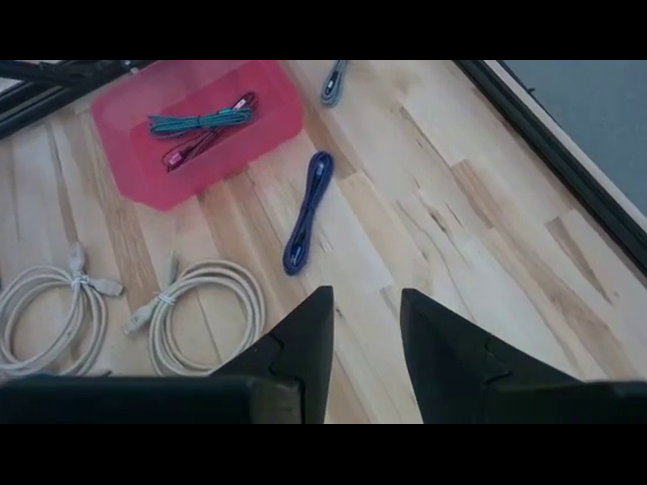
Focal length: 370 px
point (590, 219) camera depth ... 0.41 m.
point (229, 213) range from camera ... 0.50 m.
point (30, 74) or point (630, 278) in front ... Point (630, 278).
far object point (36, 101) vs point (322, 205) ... Point (36, 101).
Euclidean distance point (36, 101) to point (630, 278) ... 0.87 m.
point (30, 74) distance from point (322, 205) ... 0.49 m.
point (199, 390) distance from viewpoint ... 0.04 m.
